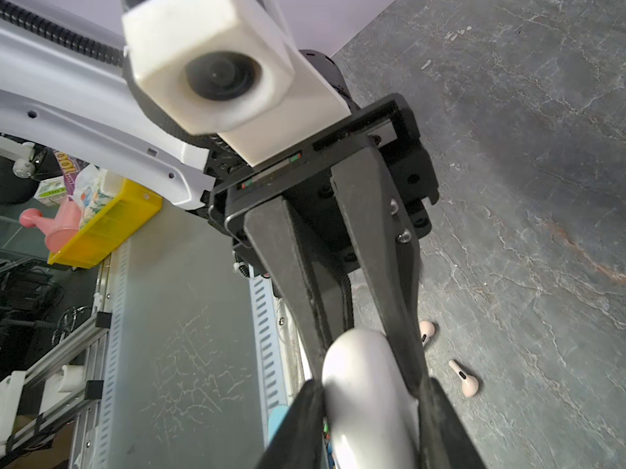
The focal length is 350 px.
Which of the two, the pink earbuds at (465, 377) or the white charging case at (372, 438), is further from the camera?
The pink earbuds
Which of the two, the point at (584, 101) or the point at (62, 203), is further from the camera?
The point at (62, 203)
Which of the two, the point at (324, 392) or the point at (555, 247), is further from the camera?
The point at (555, 247)
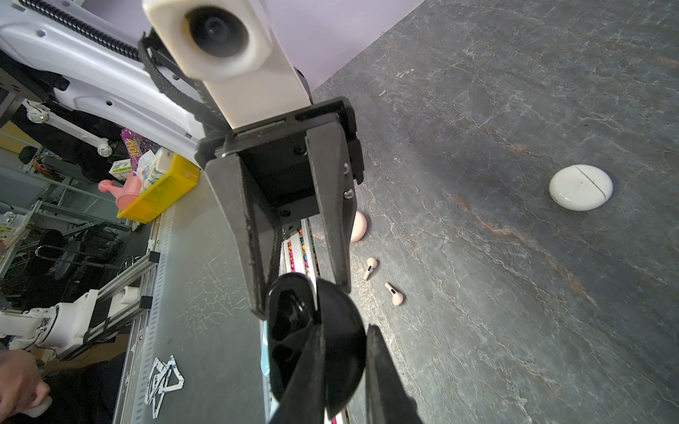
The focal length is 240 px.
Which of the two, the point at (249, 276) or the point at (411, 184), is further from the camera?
The point at (411, 184)
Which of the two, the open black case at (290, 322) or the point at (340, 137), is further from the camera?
The point at (340, 137)
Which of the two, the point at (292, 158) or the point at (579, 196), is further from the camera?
The point at (579, 196)
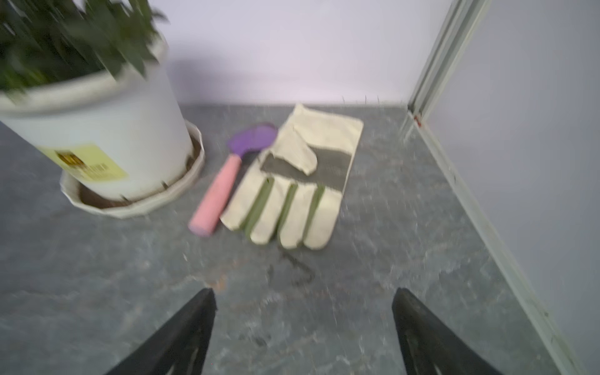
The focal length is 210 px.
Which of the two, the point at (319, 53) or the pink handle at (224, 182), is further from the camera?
The point at (319, 53)
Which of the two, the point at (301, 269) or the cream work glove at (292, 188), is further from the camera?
The cream work glove at (292, 188)
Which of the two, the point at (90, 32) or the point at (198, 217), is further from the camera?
The point at (198, 217)
